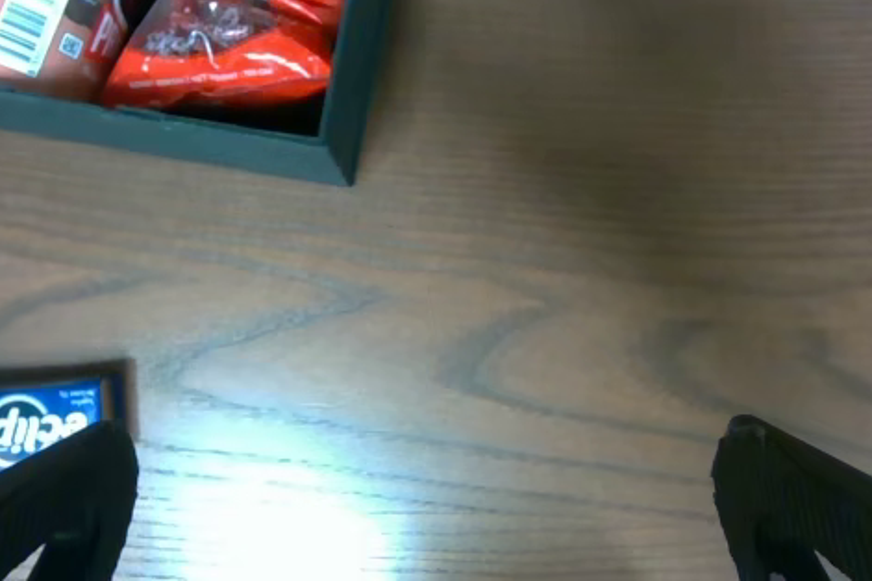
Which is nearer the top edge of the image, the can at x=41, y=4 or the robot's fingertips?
the can at x=41, y=4
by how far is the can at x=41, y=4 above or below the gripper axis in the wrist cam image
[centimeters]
up: 6.0
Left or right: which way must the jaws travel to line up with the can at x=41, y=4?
left
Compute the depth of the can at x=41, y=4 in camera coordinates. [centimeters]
23.6
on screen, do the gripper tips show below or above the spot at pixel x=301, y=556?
above
